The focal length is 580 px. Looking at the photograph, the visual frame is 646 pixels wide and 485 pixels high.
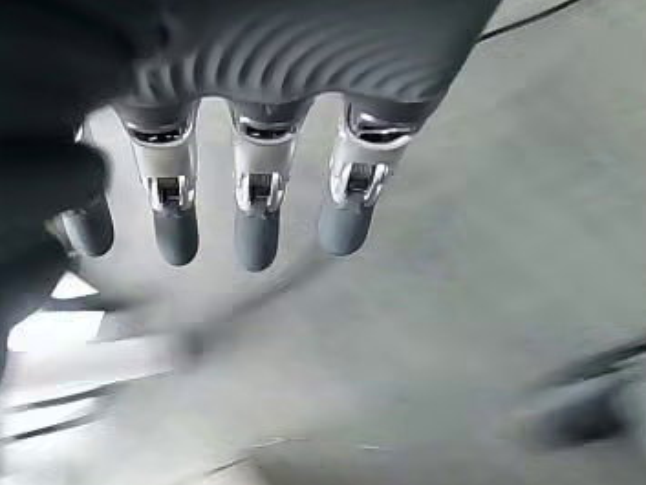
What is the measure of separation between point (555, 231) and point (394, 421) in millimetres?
270

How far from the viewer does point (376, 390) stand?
712mm

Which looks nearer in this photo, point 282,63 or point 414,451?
point 282,63

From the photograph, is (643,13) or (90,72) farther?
(643,13)

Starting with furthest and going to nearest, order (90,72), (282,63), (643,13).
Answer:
(643,13), (282,63), (90,72)

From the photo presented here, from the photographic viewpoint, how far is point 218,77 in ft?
0.279

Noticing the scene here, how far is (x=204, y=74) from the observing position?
0.083 m

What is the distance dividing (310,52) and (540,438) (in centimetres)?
64.5

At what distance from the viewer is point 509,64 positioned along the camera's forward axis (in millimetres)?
661

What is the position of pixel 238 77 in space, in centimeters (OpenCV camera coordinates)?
(-1.2, -2.4, 8.7)

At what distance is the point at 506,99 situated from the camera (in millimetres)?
663

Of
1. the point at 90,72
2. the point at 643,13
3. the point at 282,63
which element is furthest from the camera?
the point at 643,13

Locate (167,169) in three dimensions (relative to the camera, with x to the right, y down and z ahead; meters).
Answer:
(-0.042, -0.020, 0.156)

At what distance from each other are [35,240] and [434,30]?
65mm

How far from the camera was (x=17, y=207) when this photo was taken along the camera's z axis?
0.193 feet

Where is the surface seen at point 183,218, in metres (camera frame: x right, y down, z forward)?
(-0.042, -0.008, 0.175)

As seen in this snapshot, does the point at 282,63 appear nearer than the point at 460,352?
Yes

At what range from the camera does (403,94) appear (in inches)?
4.38

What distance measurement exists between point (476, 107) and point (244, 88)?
610mm

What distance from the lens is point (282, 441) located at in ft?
2.455

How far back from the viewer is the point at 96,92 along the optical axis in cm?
6.9

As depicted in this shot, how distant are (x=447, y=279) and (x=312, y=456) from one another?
0.928 feet

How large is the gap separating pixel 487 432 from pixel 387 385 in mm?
117
